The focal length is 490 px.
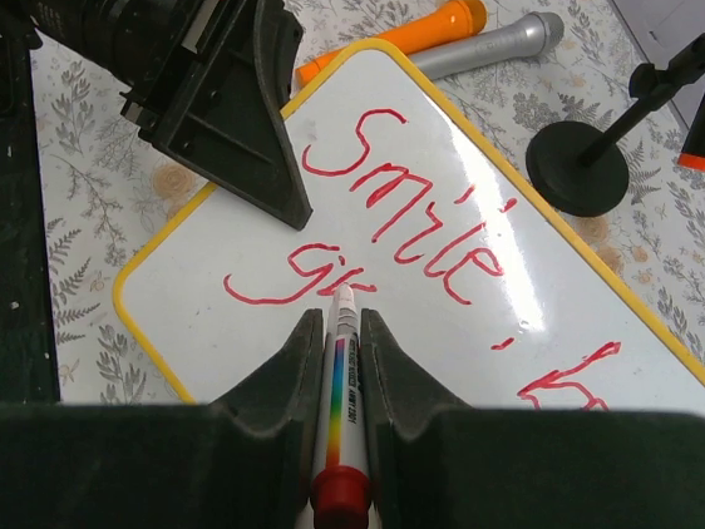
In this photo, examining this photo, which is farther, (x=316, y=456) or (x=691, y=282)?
(x=691, y=282)

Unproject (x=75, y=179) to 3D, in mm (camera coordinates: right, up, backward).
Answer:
(-253, 77, -444)

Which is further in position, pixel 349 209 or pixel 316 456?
pixel 349 209

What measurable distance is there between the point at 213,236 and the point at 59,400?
9.10 inches

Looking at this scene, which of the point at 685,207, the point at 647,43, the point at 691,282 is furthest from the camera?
the point at 647,43

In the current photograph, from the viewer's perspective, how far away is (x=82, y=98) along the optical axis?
0.473 m

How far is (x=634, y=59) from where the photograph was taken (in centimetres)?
62.2

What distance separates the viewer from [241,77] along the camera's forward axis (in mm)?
249

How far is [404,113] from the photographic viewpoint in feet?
0.808

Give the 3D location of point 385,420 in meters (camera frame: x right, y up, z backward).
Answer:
(0.005, -0.022, -0.070)

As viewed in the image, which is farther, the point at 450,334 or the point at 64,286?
the point at 64,286

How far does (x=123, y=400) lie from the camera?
38.9 cm

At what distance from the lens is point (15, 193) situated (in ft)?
1.424

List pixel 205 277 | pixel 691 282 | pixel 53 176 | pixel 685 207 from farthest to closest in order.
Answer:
1. pixel 685 207
2. pixel 691 282
3. pixel 53 176
4. pixel 205 277

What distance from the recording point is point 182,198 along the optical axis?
455mm

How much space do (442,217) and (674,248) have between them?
415 mm

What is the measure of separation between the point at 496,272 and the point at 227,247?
0.454 feet

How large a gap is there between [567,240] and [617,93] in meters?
0.469

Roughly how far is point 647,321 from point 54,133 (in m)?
0.499

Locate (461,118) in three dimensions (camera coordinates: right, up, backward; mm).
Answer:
(54, 72, -243)

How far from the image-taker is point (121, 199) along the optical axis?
17.50 inches

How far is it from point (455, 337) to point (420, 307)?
0.022m

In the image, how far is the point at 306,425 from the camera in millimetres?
77
